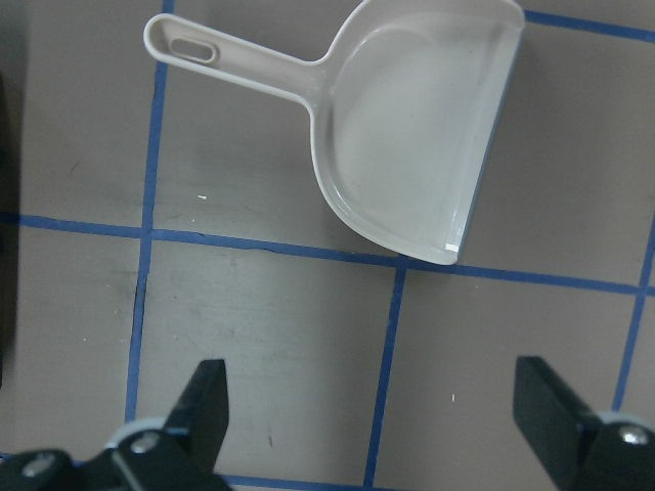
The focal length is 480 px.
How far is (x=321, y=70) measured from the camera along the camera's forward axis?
393 millimetres

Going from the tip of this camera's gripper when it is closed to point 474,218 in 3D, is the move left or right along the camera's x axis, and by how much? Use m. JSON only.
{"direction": "right", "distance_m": 0.119}

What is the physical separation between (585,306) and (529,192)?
126mm

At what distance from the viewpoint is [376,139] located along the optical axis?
43.3 cm

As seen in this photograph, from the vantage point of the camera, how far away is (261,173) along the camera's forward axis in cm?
43.6

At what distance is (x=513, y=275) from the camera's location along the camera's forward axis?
458 millimetres

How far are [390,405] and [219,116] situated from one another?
1.044 feet

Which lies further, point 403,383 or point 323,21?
point 403,383

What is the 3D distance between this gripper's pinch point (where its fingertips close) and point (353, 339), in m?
0.305

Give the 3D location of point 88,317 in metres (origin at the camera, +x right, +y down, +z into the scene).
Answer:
(-0.230, 0.068, 0.446)

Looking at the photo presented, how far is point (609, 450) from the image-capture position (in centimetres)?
9.0

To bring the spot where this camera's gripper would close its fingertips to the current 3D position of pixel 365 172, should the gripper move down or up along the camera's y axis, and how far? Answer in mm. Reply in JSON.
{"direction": "up", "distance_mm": 104}

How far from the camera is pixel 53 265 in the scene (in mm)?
439

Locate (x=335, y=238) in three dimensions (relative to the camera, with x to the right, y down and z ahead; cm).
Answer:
(0.0, -0.5, 44.7)

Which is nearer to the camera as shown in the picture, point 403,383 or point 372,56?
point 372,56

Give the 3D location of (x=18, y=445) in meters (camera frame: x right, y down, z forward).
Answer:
(-0.305, 0.194, 0.459)

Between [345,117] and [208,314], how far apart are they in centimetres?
22.3

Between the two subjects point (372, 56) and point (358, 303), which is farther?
point (358, 303)

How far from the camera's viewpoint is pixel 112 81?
421 mm

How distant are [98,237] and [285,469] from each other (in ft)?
0.935

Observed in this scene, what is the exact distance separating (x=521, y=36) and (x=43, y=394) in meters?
0.553

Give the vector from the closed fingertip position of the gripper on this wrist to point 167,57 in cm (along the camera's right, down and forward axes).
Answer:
(-13.1, -17.2, 18.0)

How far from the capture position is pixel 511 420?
477 mm

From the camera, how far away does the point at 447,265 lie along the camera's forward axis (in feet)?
1.492

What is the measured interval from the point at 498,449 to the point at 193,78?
1.511 ft
